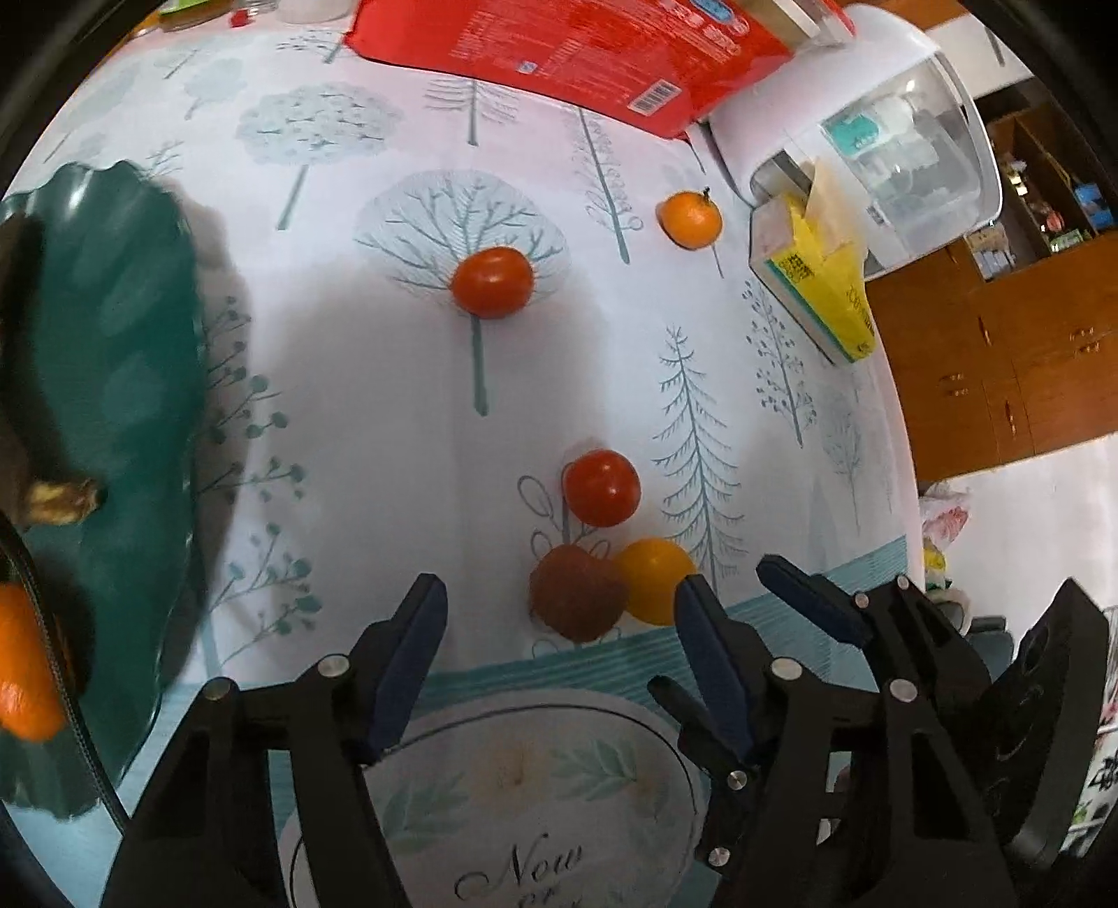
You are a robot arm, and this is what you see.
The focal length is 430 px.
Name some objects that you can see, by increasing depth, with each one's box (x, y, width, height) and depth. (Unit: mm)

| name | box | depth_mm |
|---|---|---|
| brown round fruit | [529, 544, 99, 99] | 127 |
| red cherry tomato | [450, 247, 85, 71] | 139 |
| yellow round fruit | [614, 538, 83, 88] | 145 |
| red cherry tomato | [562, 449, 79, 78] | 145 |
| yellow tissue box | [750, 196, 127, 169] | 269 |

